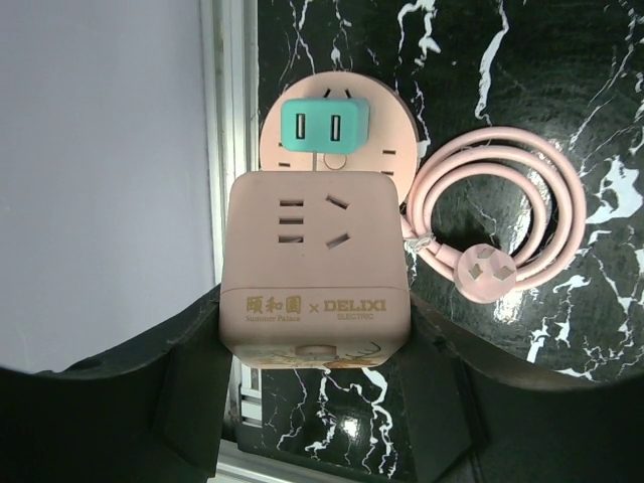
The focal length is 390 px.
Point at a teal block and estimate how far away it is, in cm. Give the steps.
Position in the image: (320, 125)
Opposite edges: (324, 152), (325, 98)
Apparent size = √((325 − 324)² + (152 − 98)²) = 54 px
Actual size ≈ 2.6 cm
Distance from the camera = focal length × actual size ÷ apparent size = 390 × 2.6 ÷ 54 = 18.8 cm
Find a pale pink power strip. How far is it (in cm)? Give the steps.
Position in the image: (484, 272)
Opposite edges: (294, 85), (571, 260)
Apparent size = √((571 − 294)² + (260 − 85)²) = 328 px
Actual size ≈ 20.4 cm
Distance from the camera = focal length × actual size ÷ apparent size = 390 × 20.4 ÷ 328 = 24.3 cm
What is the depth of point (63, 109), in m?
0.20
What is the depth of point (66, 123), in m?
0.20
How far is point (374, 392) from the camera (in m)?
0.34
